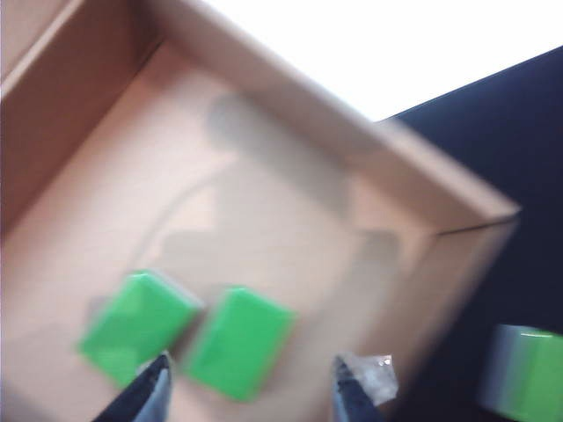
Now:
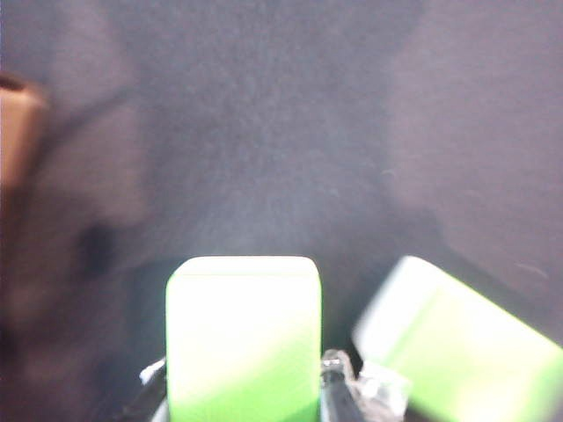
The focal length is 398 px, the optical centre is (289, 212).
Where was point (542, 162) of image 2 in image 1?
out of view
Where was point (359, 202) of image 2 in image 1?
out of view
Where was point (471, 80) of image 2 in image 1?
out of view
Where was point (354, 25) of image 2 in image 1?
out of view
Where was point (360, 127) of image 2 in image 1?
out of view
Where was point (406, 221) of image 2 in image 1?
out of view
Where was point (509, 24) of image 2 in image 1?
out of view
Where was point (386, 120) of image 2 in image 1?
out of view
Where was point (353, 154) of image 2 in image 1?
out of view
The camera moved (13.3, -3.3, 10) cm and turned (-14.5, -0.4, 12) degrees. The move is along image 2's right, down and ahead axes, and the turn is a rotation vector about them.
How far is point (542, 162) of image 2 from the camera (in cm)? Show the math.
Same point in image 1: out of view, so can't triangulate
Estimated depth ~ 12.0 cm
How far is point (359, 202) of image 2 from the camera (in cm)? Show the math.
Same point in image 1: out of view, so can't triangulate
Estimated depth ~ 11.7 cm
